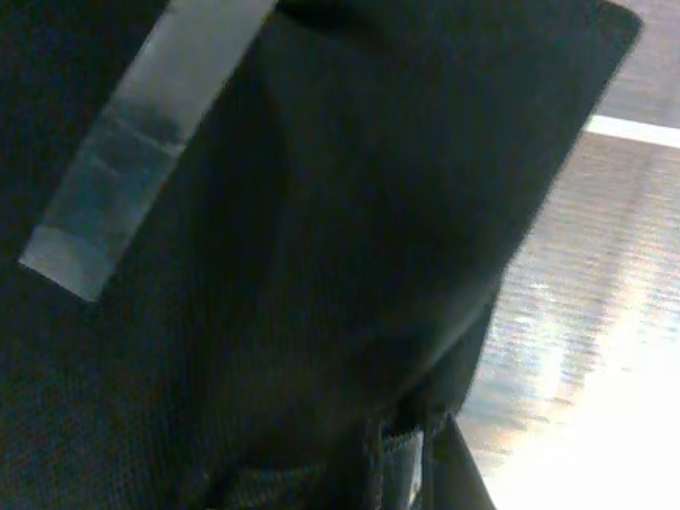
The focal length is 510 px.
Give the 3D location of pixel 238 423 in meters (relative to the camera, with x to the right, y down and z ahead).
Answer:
(-0.025, 0.042, 0.130)

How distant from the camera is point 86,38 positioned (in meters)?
0.122

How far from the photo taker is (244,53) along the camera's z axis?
0.381 ft

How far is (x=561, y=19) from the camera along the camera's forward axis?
0.104 metres

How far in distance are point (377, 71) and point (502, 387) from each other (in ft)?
0.292

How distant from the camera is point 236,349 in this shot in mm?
127

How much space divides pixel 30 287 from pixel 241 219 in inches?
2.28

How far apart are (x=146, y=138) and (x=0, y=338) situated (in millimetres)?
66

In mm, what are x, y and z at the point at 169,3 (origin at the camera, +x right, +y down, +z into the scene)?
(-38, -57, 117)

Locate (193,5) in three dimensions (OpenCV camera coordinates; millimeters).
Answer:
(-33, -56, 115)

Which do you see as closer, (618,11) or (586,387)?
(618,11)

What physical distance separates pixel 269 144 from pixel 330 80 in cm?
2.0

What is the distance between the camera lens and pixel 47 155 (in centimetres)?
12.7

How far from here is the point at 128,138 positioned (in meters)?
0.123

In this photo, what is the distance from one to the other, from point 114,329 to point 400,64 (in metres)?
0.095

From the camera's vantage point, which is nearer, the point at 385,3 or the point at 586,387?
the point at 385,3

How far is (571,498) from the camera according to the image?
0.474 feet

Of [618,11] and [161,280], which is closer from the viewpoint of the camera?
[618,11]

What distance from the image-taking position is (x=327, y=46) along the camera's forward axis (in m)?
0.115

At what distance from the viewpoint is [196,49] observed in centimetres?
11.8

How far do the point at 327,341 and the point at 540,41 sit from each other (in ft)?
0.272
